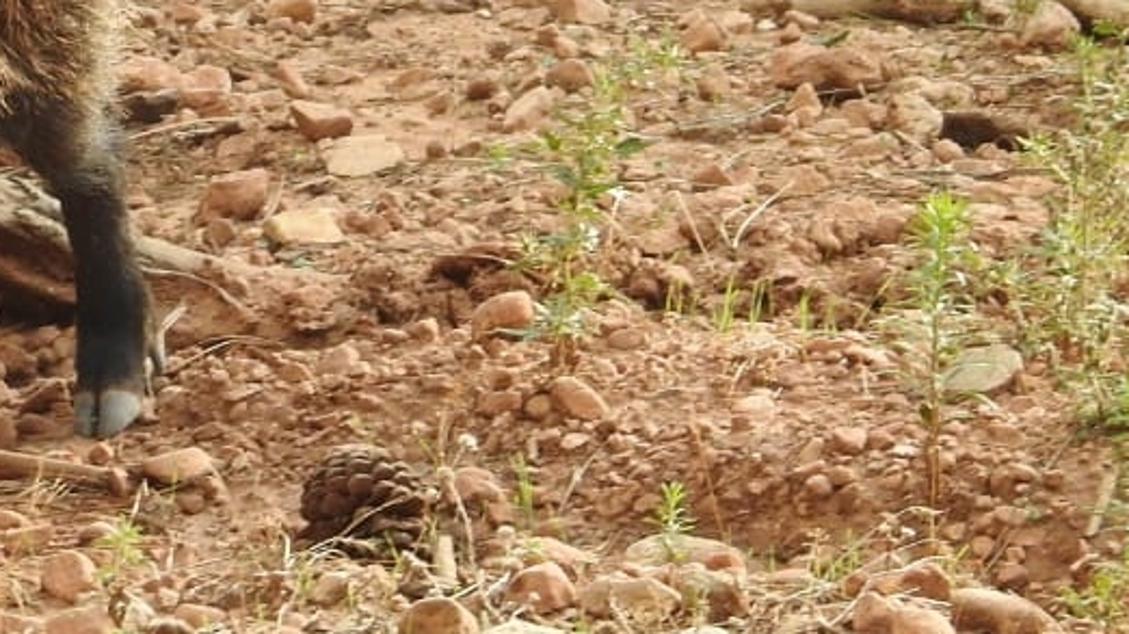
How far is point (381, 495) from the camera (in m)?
10.38
